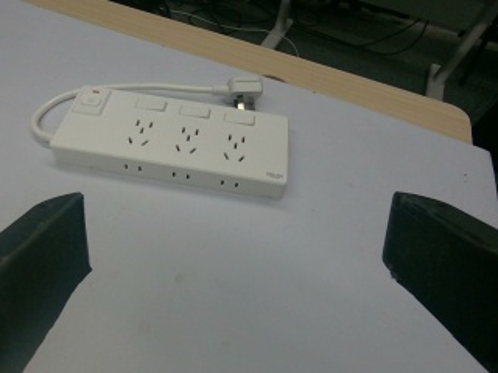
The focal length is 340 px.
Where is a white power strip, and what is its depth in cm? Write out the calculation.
Position in the image: (198, 143)
Edges: (62, 122), (287, 158)
Size in the image = √((287 − 62)² + (158 − 122)²) = 228 px
True size ≈ 21.0 cm
Depth = focal length × true size / size in the image = 340 × 21.0 / 228 = 31.3 cm
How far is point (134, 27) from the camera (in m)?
0.502
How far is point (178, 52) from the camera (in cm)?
43.5
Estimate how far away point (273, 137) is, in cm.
32.0
